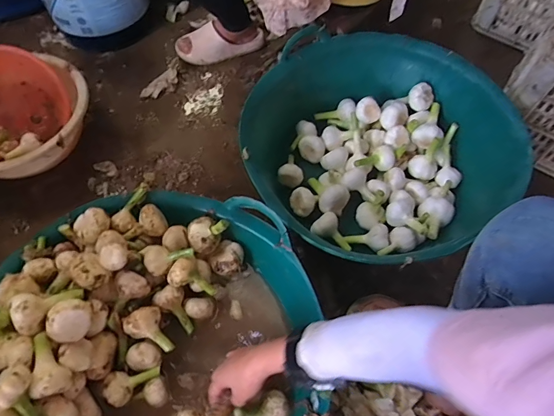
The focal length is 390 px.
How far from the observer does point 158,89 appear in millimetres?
1009

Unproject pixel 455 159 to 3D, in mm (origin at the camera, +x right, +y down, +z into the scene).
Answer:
(392, -107, 859)

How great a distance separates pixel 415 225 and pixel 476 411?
1.577 ft

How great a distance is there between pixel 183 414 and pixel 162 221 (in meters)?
0.300

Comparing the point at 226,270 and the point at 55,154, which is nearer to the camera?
the point at 226,270

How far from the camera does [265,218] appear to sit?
630 millimetres

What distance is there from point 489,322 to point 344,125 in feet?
2.254

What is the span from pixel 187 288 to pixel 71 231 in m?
0.210

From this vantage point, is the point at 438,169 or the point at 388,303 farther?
the point at 438,169

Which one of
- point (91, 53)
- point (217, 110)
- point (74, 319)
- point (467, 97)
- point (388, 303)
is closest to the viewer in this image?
point (74, 319)

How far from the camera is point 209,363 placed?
62.7 cm

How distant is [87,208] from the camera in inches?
25.46

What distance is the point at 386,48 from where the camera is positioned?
0.864 meters

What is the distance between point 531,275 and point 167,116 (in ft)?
2.831

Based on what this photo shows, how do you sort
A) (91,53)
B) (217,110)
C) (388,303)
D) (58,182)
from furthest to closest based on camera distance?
(91,53) > (217,110) > (58,182) > (388,303)

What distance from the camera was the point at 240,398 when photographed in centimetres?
51.6

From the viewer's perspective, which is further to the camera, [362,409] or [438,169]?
[438,169]

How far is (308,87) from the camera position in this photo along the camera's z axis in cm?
90.7

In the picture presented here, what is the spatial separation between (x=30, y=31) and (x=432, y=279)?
128.8 centimetres

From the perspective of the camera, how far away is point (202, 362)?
2.078 feet

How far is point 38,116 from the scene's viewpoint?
923 millimetres

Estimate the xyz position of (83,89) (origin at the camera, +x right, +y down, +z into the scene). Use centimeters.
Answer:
(-42.3, -25.9, 85.4)

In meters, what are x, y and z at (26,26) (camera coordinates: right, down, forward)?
(-0.741, -0.536, 1.158)
